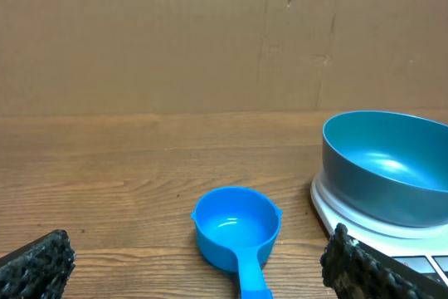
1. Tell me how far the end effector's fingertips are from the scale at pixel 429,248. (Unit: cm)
29.1 cm
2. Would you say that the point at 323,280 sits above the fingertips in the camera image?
no
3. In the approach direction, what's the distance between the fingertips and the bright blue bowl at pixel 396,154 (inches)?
9.7 in
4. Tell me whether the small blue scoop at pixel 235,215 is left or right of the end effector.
right
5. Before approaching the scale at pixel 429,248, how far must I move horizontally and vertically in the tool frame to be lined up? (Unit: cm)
right: 22.6 cm, down: 13.4 cm
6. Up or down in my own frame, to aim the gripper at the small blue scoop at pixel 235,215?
down
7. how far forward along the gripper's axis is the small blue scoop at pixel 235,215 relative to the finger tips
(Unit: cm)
17.8 cm
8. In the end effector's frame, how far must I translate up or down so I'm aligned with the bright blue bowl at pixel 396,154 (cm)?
down: 8.9 cm
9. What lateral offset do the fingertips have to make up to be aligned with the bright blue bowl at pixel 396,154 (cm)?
right: 25.7 cm
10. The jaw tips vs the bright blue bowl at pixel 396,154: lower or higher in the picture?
lower
